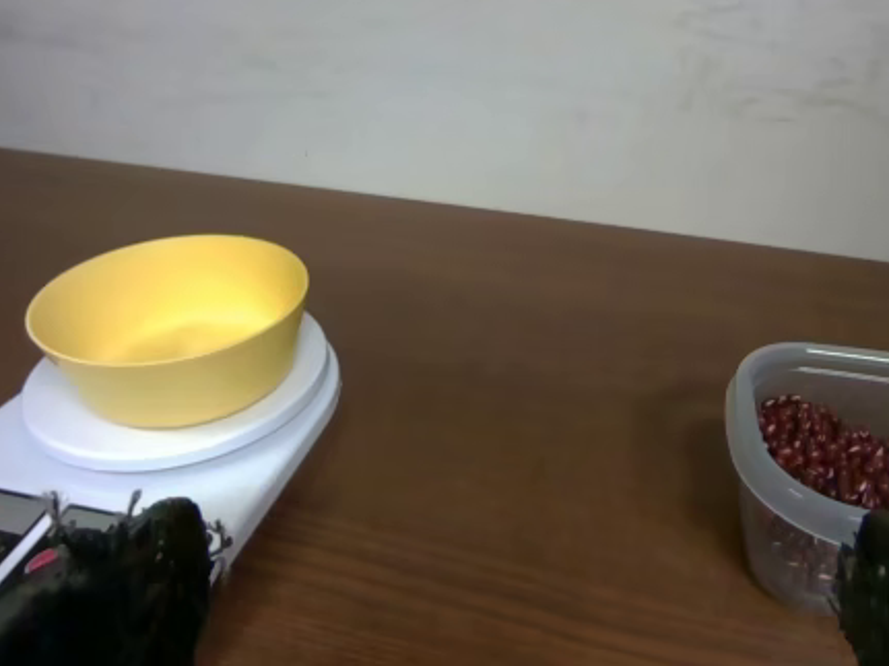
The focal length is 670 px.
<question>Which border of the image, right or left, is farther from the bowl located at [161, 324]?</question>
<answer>right</answer>
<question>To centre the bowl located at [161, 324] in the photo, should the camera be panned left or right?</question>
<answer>left</answer>
